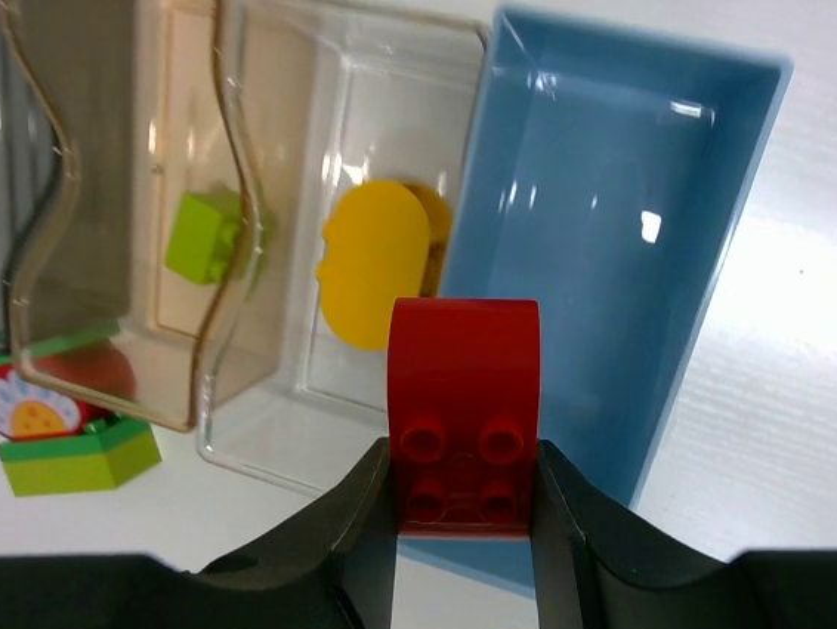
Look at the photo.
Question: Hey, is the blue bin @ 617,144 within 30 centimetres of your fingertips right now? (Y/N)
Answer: Y

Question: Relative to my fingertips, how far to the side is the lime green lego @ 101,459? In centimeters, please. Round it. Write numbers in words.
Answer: left: seventeen centimetres

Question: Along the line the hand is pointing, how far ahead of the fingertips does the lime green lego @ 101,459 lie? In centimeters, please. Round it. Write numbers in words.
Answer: six centimetres

